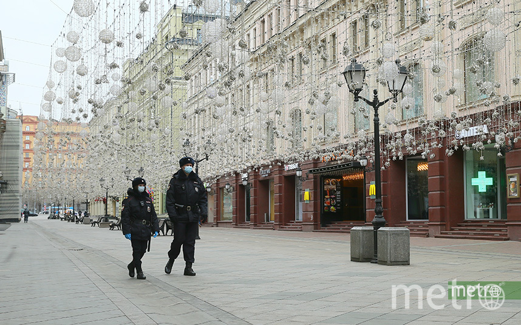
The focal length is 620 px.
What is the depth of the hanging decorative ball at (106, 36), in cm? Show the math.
Edges: (98, 36), (114, 36)
Physical size ≈ 28.8 cm
Apparent size = 114 − 98 = 16 px
Distance from the camera = focal length × physical size ÷ apparent size = 620 × 28.8 ÷ 16 = 1116.0 cm
